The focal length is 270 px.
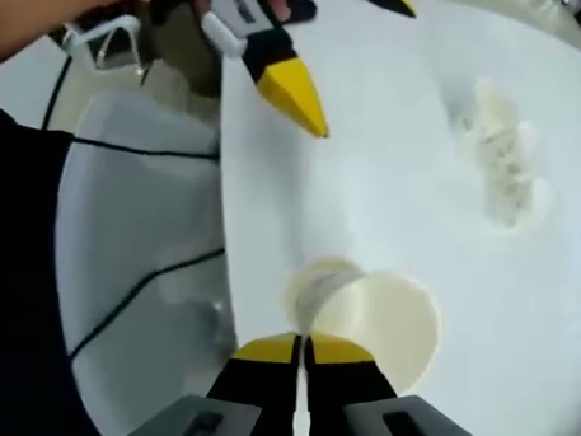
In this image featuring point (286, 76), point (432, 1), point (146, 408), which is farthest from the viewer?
point (432, 1)

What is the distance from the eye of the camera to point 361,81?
32.3cm

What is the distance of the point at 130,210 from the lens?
23.4 centimetres

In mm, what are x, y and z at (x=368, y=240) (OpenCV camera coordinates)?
(86, 26, 291)

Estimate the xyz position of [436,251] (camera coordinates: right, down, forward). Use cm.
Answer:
(17.2, 3.9, 28.3)

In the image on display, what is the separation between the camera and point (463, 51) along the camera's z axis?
0.324 m

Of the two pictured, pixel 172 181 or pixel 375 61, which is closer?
pixel 172 181

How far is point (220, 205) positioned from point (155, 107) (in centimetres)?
14.7

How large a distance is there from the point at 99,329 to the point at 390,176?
13.81 inches

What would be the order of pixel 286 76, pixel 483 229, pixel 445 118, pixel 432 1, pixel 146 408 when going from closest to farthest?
pixel 286 76 → pixel 146 408 → pixel 483 229 → pixel 445 118 → pixel 432 1

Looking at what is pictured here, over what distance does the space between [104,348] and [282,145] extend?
297mm

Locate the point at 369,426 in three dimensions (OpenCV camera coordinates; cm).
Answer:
(1.9, 5.1, 4.9)

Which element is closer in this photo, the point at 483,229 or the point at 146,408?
the point at 146,408

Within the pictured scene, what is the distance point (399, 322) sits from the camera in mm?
115

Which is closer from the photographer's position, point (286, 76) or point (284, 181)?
point (286, 76)

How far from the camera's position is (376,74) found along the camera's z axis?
32.4cm

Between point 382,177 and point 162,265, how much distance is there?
0.266 m

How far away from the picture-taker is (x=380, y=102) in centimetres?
31.6

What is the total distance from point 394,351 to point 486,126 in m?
0.270

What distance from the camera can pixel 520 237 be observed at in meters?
0.273

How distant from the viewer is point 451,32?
13.06 inches

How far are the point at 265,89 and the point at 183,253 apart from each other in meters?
0.220

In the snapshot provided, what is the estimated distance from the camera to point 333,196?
0.301 metres
